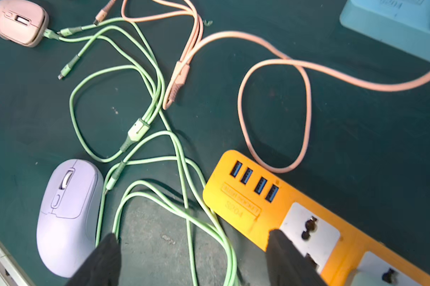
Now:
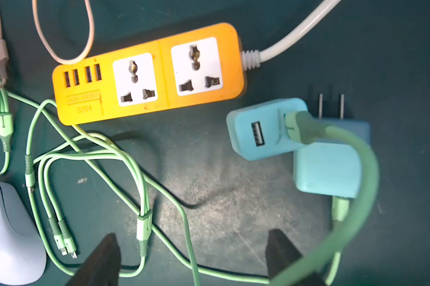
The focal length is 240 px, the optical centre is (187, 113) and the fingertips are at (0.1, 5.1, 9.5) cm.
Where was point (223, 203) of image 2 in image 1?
out of view
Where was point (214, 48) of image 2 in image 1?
out of view
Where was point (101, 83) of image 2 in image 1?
[268, 205]
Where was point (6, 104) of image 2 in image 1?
[152, 118]
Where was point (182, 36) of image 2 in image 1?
[385, 250]
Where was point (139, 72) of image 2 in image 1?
[313, 235]
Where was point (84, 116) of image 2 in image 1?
[229, 215]
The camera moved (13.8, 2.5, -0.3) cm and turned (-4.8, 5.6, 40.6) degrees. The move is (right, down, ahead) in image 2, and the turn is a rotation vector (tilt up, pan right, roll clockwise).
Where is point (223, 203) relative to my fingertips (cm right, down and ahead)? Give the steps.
In image 1: out of view, so can't triangulate
Depth ≈ 20.4 cm
Right of the camera ≈ 3.1 cm
Down from the camera ≈ 7.1 cm
From the fingertips = (right, down, depth) - fingertips = (3.1, 7.1, 20.4) - (0.1, 5.1, 9.5) = (3.0, 2.0, 10.9) cm
If I closed now, would that point be between the fingertips? no
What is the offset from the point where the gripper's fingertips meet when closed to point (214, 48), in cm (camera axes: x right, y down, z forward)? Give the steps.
In image 1: out of view, so can't triangulate
Depth ≈ 16.9 cm
Right of the camera ≈ 1.9 cm
Down from the camera ≈ -4.3 cm
From the fingertips = (right, down, depth) - fingertips = (1.9, -4.3, 16.9) - (0.1, 5.1, 9.5) = (1.8, -9.4, 7.4) cm
If I closed now, would that point be between the fingertips? no
